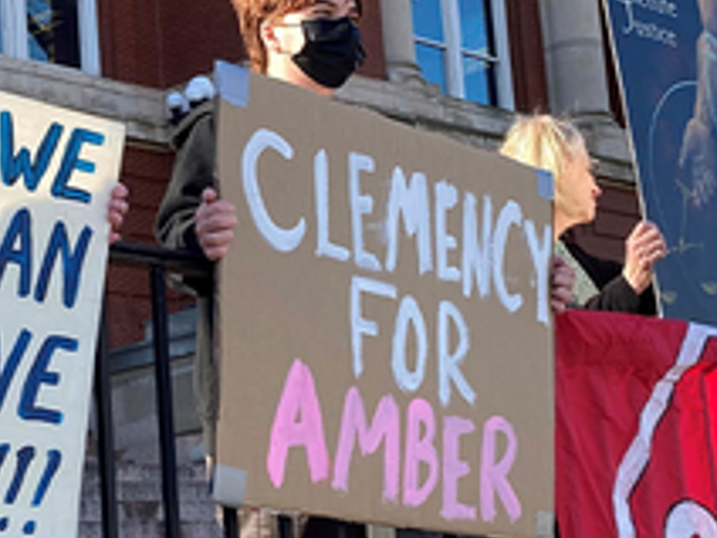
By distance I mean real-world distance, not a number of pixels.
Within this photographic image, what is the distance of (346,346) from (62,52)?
17.5m

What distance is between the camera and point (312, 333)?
10.6ft

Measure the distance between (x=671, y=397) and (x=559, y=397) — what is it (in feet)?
1.35

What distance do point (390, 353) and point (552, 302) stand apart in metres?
0.61

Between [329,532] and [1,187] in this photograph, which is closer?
[1,187]

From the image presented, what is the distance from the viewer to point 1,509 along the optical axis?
275cm

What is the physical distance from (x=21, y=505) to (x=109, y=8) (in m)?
18.5

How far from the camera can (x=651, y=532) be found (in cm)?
395

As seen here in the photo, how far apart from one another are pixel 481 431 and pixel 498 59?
21.3 metres

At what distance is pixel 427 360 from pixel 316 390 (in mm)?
348

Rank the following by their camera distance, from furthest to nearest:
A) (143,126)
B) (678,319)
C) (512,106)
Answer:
1. (512,106)
2. (143,126)
3. (678,319)

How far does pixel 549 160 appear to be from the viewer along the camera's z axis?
4505 millimetres

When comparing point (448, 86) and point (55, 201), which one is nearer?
point (55, 201)

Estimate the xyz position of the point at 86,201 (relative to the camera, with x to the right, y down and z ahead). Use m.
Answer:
(-0.49, -0.12, 3.00)

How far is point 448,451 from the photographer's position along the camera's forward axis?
11.3 ft

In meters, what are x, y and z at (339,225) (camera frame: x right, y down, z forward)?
(-0.04, -0.09, 3.36)

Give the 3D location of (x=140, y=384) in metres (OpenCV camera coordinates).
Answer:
(-2.10, 1.11, 16.11)

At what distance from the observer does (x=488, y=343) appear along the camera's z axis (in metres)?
3.62

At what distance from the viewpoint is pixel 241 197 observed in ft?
10.4

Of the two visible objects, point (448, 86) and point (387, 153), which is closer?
point (387, 153)

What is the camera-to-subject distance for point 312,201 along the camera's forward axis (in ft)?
10.9

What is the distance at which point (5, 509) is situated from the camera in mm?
2756

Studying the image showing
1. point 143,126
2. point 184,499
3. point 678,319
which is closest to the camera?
point 678,319
